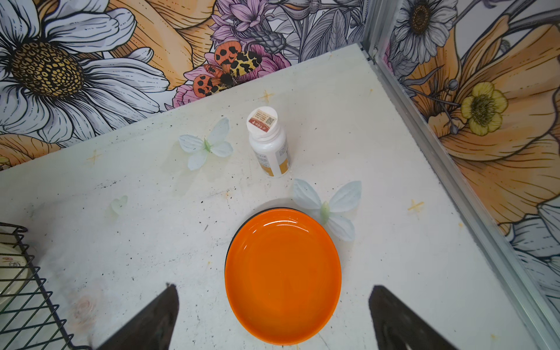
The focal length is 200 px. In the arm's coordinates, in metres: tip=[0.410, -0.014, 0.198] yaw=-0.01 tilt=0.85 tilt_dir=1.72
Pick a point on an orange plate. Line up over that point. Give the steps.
Orange plate: at (283, 263)
Going straight down, the gripper lands at: (297, 277)
Error right in the picture ~ -0.019 m
Error up in the picture ~ 0.018 m
Picture right, in the arm's axes = (cos(yaw), sin(yaw)) = (cos(-0.01), sin(-0.01)) = (1.000, -0.010)
Picture up, in the arm's axes = (-sin(yaw), cos(yaw)) = (0.010, 1.000)
Move = error right * picture right + error up * picture up = -0.019 * (1.000, -0.010) + 0.018 * (0.010, 1.000) = (-0.019, 0.018) m
Goal = tip + move = (0.410, -0.014) + (-0.019, 0.018) = (0.391, 0.004) m
Length of the move = sqrt((-0.019)**2 + 0.018**2) = 0.026 m
Lined up already (within 0.02 m)? 0.026 >= 0.02, so no
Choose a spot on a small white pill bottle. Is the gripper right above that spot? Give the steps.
Small white pill bottle: at (267, 134)
Going straight down, the gripper lands at: (297, 277)
Error right in the picture ~ -0.021 m
Error up in the picture ~ 0.149 m
Picture right, in the arm's axes = (cos(yaw), sin(yaw)) = (cos(-0.01), sin(-0.01)) = (1.000, -0.010)
Picture up, in the arm's axes = (-sin(yaw), cos(yaw)) = (0.010, 1.000)
Move = error right * picture right + error up * picture up = -0.021 * (1.000, -0.010) + 0.149 * (0.010, 1.000) = (-0.020, 0.149) m
Goal = tip + move = (0.410, -0.014) + (-0.020, 0.149) = (0.390, 0.135) m
Length of the move = sqrt((-0.020)**2 + 0.149**2) = 0.150 m
Lined up (within 0.02 m)? 0.150 >= 0.02, so no
